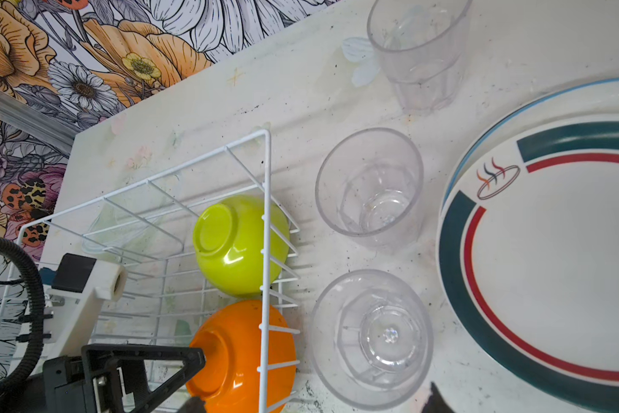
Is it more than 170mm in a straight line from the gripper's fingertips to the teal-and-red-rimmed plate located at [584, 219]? yes
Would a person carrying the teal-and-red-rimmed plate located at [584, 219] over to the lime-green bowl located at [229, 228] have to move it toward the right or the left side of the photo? left
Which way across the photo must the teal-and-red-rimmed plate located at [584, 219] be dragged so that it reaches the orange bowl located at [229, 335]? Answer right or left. left
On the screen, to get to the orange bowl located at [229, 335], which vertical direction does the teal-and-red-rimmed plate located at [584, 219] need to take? down
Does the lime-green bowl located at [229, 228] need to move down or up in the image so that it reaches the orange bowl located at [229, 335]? down
